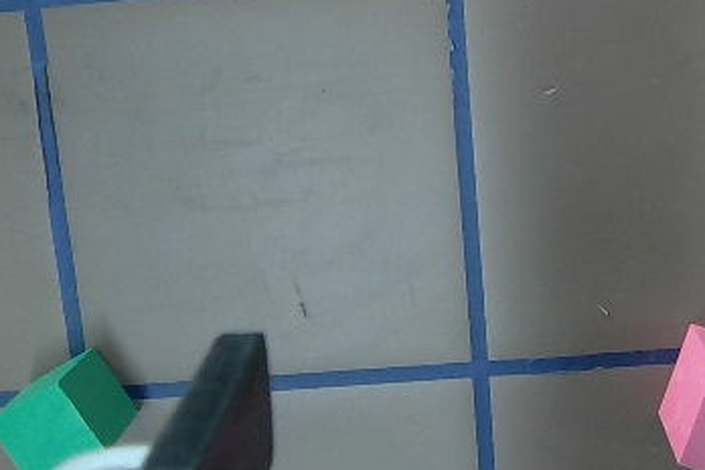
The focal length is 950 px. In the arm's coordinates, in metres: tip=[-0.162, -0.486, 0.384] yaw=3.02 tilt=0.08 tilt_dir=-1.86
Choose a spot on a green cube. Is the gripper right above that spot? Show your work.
Green cube: pixel (73, 410)
Spot straight below the gripper: (512, 98)
Gap right in the picture ≈ -0.243 m
Gap up in the picture ≈ -0.162 m
Picture right, in the arm's axes = (cos(yaw), sin(yaw)) = (cos(3.02), sin(3.02)) = (-0.993, 0.121)
Picture up, in the arm's axes = (-sin(yaw), cos(yaw)) = (-0.121, -0.993)
Move = gap right × picture right + gap up × picture up = -0.243 × (-0.993, 0.121) + (-0.162) × (-0.121, -0.993) = (0.261, 0.131) m
New position = tip + move = (-0.162, -0.486) + (0.261, 0.131) = (0.099, -0.355) m
Length of the move = √(0.261² + 0.131²) = 0.292 m
Lined up (within 0.02 m)? 0.292 ≥ 0.02, so no
